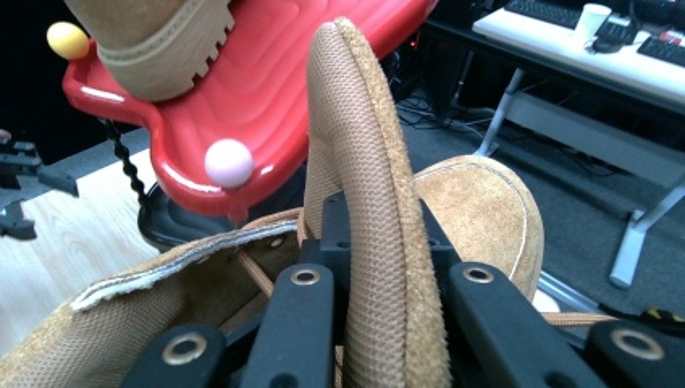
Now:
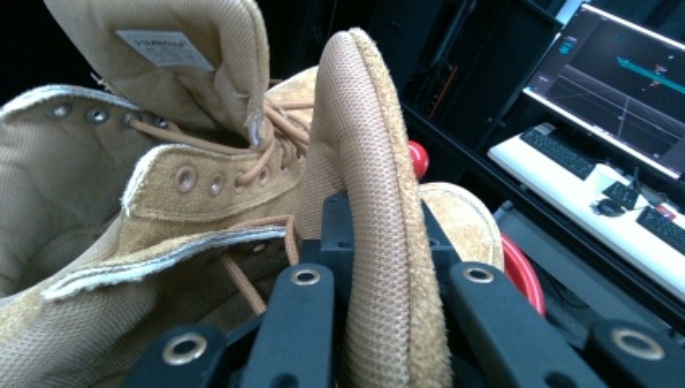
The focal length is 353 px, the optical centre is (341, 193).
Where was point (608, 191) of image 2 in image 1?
[602, 33]
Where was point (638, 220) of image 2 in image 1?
[639, 50]
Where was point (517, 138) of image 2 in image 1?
[502, 9]
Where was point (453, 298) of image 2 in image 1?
on the gripper
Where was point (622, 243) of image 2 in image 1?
[622, 72]
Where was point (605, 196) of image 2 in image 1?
[599, 37]
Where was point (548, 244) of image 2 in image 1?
[560, 115]
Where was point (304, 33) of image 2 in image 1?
out of view
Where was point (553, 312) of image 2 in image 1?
[581, 185]
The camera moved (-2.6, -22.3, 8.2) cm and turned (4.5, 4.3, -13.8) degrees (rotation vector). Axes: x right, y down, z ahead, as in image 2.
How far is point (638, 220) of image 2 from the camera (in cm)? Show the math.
Match in image 1: (639, 50)
Lens distortion: small
With the camera's turn undone = (639, 50) rotated by (-4.5, -4.3, 13.8) degrees = (611, 154)
Shift in y = 154 - 220 = -66 px
Pixels from centre = 154 - 193 = -39 px
Depth = (focal length · move down - pixels from centre · move ahead) / shift = (353 · (-22.3) - (-39) · 8.2) / (-66) = (-7871.9 - (-319.8)) / (-66) = -7552.1 / (-66) = 114.4 cm
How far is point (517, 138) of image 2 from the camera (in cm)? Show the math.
Match in image 1: (502, 9)
Lens distortion: small
With the camera's turn undone = (502, 9) rotated by (-4.5, -4.3, 13.8) degrees = (500, 85)
Shift in y = 85 - 138 = -53 px
Pixels from centre = 85 - 193 = -108 px
Depth = (focal length · move down - pixels from centre · move ahead) / shift = (353 · (-22.3) - (-108) · 8.2) / (-53) = (-7871.9 - (-885.6)) / (-53) = -6986.3 / (-53) = 131.8 cm
